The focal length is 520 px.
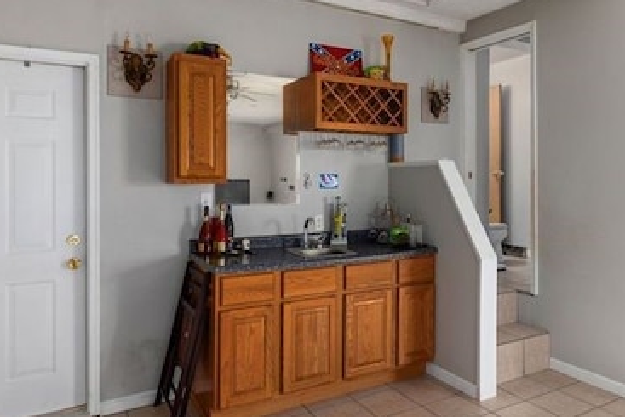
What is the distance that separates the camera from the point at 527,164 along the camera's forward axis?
605 cm

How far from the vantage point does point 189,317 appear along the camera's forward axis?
3.17 meters

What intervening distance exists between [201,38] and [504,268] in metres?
3.39

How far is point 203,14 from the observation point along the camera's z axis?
343 centimetres

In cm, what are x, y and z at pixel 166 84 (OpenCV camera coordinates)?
(-90, -79, 335)

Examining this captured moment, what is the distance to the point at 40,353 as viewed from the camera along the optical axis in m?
3.24

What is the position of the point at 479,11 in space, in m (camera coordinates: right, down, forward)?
(1.39, -1.65, 4.05)

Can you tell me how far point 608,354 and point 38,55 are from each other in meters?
3.90

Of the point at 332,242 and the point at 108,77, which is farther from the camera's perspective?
the point at 332,242

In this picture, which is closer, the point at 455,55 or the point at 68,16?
the point at 68,16

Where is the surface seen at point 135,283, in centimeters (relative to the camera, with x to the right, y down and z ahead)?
(-105, 44, 337)

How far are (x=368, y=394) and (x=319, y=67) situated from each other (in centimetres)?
230

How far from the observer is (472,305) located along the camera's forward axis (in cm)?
323

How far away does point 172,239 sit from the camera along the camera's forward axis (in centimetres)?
344

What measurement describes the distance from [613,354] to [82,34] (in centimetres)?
383

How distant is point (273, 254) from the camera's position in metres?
3.43

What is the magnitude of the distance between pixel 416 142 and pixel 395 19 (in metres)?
1.02

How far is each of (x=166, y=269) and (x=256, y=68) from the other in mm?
1451

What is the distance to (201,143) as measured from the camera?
10.6 ft

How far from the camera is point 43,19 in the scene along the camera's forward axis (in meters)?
3.07
